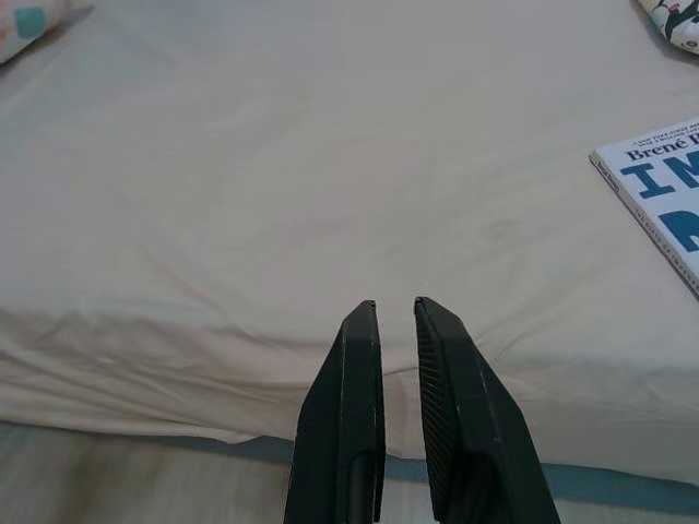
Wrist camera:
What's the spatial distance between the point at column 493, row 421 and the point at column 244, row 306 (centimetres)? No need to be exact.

26 centimetres

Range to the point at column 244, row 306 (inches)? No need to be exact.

12 inches

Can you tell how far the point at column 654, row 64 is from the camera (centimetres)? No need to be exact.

48 centimetres

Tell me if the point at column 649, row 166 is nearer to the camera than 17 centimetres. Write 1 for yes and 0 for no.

0

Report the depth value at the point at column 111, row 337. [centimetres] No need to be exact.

33 centimetres

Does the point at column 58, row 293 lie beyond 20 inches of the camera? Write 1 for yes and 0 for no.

0

